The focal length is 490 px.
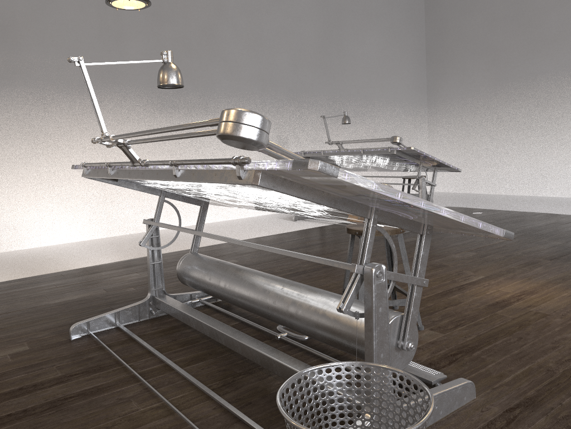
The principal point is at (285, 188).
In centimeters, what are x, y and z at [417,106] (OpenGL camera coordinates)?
(254, 157, -947)

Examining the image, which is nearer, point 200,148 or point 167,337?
point 167,337

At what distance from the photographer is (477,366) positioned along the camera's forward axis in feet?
6.77

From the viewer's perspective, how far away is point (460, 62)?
8.99 meters

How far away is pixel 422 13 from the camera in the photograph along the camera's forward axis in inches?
373

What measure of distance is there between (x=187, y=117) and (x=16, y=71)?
80.4 inches

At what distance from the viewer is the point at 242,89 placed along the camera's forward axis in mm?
7070

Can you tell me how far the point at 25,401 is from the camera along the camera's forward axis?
195cm

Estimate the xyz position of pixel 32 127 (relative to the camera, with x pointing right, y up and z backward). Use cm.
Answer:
(-279, 68, -545)

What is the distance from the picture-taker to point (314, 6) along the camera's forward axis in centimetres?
783

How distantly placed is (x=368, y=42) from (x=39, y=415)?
26.0 feet

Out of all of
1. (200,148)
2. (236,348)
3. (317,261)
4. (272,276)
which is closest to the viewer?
(317,261)

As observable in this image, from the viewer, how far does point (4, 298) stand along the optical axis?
3.45 meters

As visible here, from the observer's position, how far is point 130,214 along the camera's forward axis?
614 centimetres

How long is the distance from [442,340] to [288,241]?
9.47 feet

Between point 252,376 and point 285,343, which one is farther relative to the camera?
point 285,343

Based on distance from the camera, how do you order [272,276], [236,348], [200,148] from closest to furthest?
[236,348] < [272,276] < [200,148]

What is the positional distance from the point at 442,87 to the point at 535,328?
24.8 feet

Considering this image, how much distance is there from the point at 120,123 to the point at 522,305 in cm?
489

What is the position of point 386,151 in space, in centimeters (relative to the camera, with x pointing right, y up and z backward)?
(109, 40, -533)

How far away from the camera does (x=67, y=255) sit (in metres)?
4.94

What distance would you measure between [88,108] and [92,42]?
0.77m

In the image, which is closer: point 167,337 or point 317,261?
point 317,261
